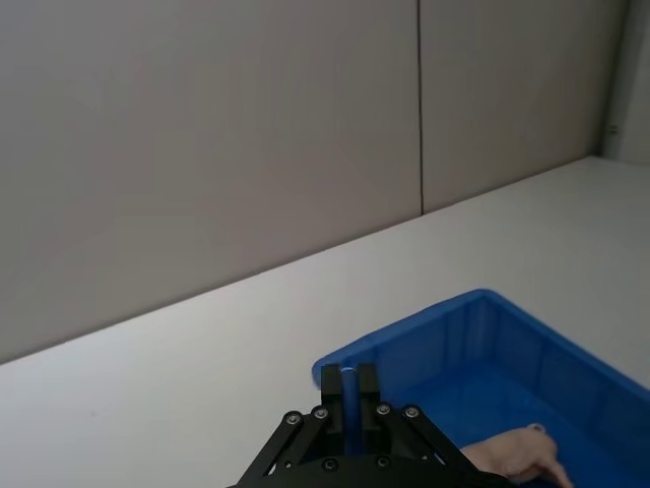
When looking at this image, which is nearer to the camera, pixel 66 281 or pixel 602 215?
pixel 66 281

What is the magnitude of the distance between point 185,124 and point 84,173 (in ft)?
0.37

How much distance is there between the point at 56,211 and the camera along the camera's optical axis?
40.8cm

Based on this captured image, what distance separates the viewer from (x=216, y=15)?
0.41 meters

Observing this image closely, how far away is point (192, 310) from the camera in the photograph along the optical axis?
46.5 centimetres

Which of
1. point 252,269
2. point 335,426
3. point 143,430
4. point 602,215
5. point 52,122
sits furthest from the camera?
point 602,215

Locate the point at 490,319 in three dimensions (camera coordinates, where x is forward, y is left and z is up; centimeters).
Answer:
(34.9, -14.3, -7.1)

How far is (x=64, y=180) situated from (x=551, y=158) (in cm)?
78.1

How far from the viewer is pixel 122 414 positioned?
350mm

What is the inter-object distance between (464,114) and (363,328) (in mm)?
391

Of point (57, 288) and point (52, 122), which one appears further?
point (57, 288)

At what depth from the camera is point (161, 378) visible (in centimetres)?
38.2

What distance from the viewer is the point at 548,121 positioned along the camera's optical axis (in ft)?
2.33

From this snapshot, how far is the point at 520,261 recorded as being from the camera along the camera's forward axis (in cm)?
50.0

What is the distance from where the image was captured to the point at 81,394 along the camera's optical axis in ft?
1.21

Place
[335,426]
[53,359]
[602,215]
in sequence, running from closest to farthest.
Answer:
1. [335,426]
2. [53,359]
3. [602,215]

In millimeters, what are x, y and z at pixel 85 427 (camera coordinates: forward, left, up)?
(340, 207, -162)

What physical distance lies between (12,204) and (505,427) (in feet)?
1.60

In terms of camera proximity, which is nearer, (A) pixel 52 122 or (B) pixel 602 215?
(A) pixel 52 122

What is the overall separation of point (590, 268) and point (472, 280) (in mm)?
144

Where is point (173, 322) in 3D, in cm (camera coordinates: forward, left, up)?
(45.0, 17.3, -9.5)

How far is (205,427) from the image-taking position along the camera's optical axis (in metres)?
0.33

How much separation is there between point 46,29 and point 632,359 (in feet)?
1.98
